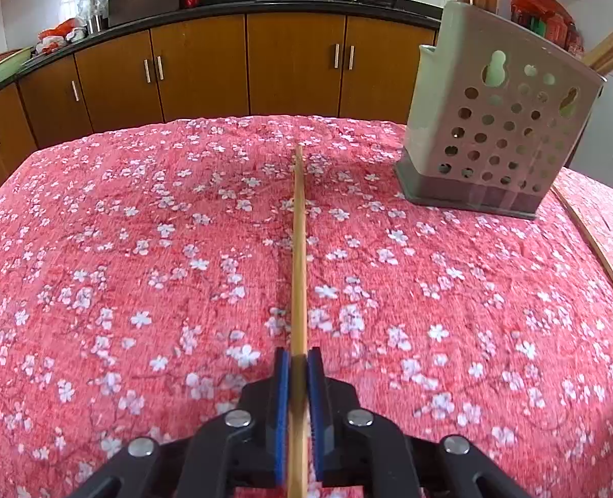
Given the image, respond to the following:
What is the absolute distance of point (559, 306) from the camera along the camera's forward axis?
15.3 centimetres

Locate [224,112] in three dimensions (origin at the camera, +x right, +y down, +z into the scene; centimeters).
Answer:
(-34.2, -58.9, 121.4)

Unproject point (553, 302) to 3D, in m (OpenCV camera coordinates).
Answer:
(0.162, 0.029, 0.155)

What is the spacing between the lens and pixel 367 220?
0.640 ft

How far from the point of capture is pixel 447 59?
0.464 feet

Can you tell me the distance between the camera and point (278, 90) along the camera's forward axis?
3.841 ft

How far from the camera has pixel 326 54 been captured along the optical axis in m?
1.07

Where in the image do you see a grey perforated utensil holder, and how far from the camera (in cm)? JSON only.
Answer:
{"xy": [503, 129], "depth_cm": 16.5}

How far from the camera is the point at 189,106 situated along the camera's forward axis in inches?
45.95

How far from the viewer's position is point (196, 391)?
0.11 metres

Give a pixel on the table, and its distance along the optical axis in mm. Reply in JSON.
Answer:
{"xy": [95, 281], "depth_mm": 149}

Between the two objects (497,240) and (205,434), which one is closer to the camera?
(205,434)

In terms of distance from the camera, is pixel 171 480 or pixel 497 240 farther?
pixel 497 240

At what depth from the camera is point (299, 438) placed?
9.7 cm

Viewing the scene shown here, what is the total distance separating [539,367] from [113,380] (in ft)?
0.69

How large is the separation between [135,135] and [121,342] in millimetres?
249

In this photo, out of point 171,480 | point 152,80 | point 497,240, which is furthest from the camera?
point 152,80

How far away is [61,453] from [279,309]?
127mm

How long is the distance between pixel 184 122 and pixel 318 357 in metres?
0.29

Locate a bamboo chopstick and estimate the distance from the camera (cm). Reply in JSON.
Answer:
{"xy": [299, 236], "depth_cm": 17.1}
